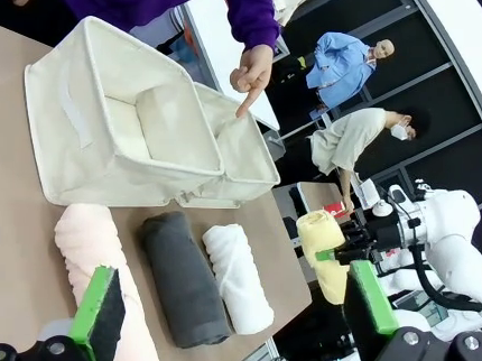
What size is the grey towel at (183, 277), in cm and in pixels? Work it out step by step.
Physical span ≈ 20.1 cm
Opposite edges: (162, 214), (205, 344)
Span in the image = √((205 − 162)² + (344 − 214)²) = 137 px
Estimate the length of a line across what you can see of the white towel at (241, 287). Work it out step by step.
Physical span ≈ 20.8 cm
Opposite edges: (220, 227), (257, 332)
Span in the image = √((257 − 220)² + (332 − 227)²) = 111 px
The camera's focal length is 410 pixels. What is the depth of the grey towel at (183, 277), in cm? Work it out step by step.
Depth = focal length × physical span / span in the image = 410 × 20.1 / 137 = 60.2 cm
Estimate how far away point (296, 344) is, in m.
2.071
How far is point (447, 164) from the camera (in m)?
3.840
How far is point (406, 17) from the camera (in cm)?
408.7
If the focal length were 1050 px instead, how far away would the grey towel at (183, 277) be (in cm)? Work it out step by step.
Depth = focal length × physical span / span in the image = 1050 × 20.1 / 137 = 154.1 cm
